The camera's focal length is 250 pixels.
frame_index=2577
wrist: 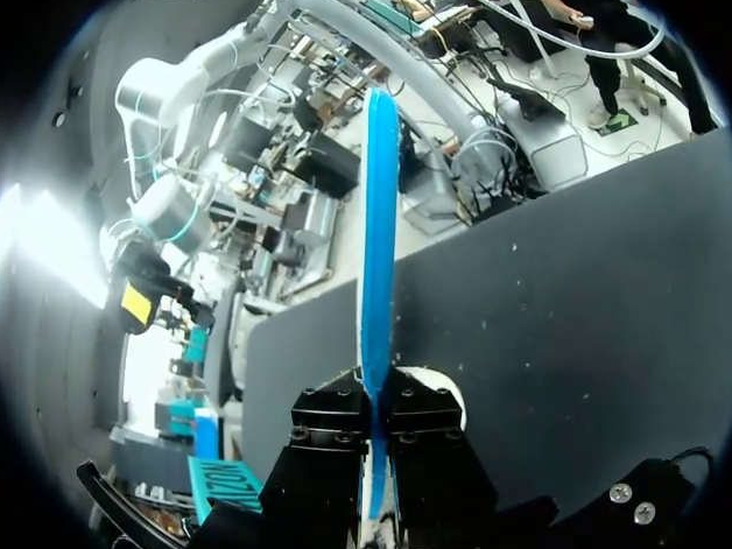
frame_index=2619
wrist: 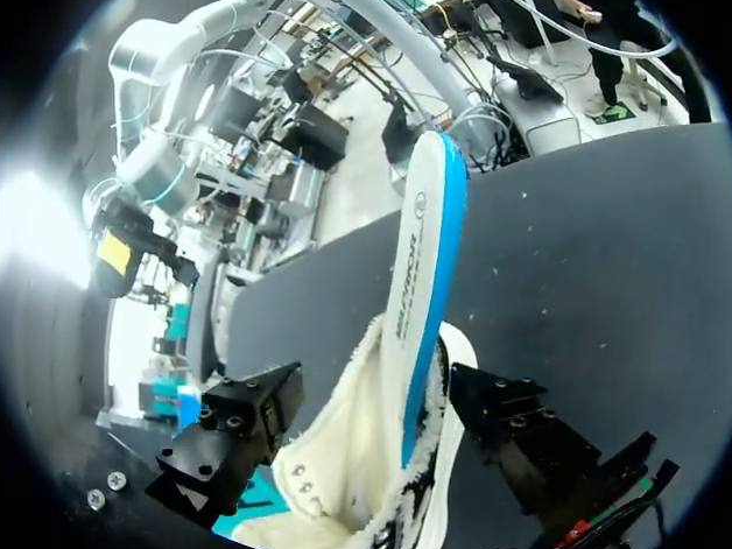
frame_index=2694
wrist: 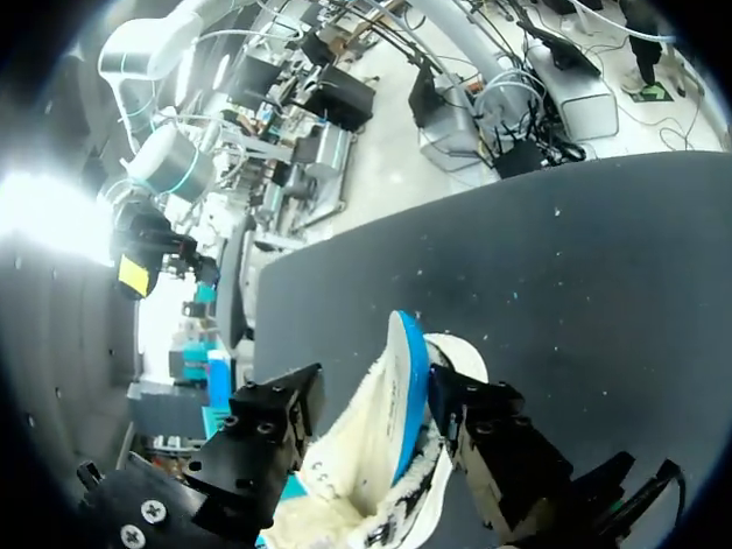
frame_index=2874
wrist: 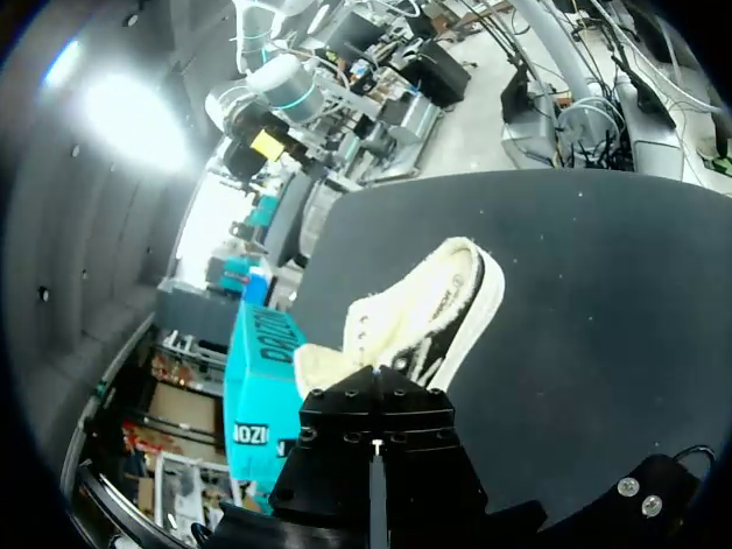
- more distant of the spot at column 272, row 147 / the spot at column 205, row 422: the spot at column 205, row 422
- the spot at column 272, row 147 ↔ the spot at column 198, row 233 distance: 225.0 inches
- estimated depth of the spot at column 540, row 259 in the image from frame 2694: 5.2 inches
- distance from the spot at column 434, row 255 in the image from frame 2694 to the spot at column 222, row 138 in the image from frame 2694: 82.9 inches
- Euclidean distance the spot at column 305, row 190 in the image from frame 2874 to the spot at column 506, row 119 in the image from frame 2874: 42.6 inches
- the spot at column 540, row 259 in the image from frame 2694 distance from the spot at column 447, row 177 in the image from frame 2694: 44.3 inches
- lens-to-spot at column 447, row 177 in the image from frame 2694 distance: 43.8 inches
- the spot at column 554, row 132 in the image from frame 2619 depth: 21.0 inches
